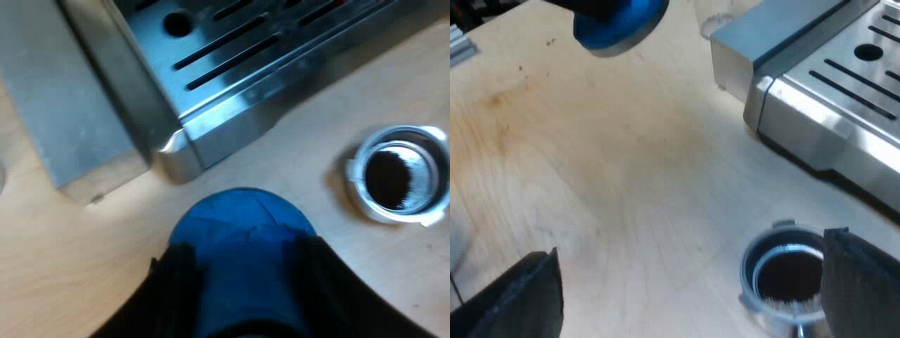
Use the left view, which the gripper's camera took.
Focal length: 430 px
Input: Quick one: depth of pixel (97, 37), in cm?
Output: About 26.6 centimeters.
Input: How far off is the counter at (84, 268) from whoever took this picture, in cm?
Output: Somewhere near 28.4 centimeters.
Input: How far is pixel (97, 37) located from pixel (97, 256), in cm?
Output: roughly 14.1 centimeters
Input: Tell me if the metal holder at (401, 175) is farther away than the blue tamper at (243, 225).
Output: yes
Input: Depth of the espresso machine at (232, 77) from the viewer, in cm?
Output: Around 25.3 centimeters.
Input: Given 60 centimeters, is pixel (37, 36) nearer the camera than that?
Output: yes
